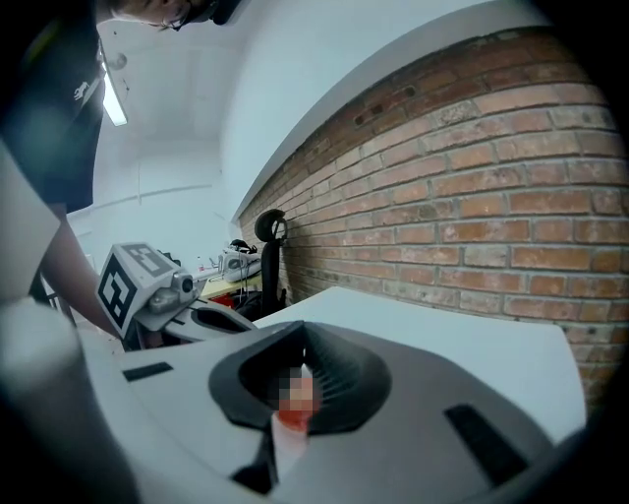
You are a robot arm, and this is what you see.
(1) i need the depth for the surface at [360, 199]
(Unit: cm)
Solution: 48cm
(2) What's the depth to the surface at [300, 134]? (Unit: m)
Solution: 0.50m
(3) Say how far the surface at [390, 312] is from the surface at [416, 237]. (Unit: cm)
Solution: 23cm
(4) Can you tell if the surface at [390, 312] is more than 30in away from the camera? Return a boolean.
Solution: False
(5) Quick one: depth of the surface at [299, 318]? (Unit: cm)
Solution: 46cm
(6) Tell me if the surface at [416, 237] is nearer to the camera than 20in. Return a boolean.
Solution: True
